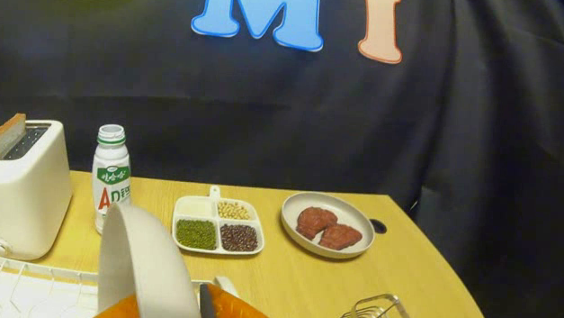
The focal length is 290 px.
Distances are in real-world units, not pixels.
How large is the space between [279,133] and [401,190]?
0.550 m

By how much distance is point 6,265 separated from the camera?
0.239 metres

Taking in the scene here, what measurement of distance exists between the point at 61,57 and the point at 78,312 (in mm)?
611

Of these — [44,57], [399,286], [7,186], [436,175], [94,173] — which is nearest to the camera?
[7,186]

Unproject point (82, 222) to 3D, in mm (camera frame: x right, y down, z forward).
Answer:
(-323, 121, 394)

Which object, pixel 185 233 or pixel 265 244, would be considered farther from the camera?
pixel 265 244

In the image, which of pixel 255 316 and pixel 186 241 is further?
pixel 186 241

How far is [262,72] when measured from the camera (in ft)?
2.288

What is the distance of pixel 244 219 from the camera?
49.9 cm

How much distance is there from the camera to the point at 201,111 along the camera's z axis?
67.7 cm

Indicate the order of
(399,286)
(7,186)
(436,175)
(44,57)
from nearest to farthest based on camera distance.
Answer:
(7,186) → (399,286) → (44,57) → (436,175)

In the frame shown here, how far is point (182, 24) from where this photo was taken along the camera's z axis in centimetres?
58.0

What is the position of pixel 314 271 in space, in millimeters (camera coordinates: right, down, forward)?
(61, 196, 432)

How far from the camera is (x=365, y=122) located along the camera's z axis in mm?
870

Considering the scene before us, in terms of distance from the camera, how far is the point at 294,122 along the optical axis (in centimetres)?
78.2

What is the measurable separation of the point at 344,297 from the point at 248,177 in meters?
0.486

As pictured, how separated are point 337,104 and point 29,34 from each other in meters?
0.820

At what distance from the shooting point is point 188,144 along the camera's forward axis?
27.51 inches

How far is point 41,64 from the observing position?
0.478 metres

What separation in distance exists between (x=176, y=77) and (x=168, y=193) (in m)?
0.305

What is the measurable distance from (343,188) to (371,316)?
1.999ft

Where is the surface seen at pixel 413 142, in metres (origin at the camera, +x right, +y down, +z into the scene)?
(0.473, -0.068, 0.967)

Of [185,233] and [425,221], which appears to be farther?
[425,221]
